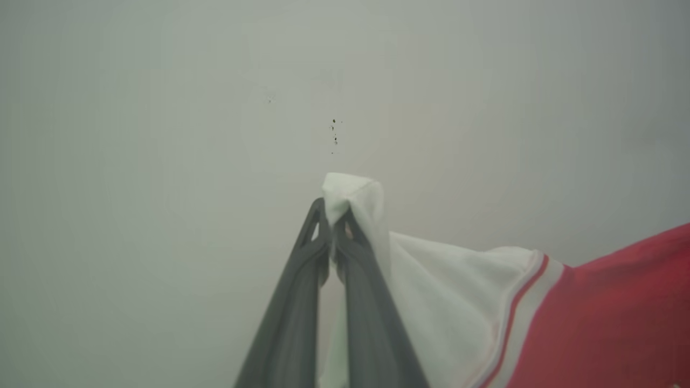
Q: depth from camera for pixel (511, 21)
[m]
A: 0.48 meters, roughly.
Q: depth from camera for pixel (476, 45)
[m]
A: 0.48 meters, roughly.
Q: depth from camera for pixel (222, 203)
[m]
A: 0.44 meters, roughly.
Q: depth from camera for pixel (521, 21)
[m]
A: 0.48 meters, roughly.
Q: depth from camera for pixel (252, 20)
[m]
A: 0.44 meters, roughly.
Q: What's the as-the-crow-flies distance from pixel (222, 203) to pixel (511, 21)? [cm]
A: That's roughly 61 centimeters.
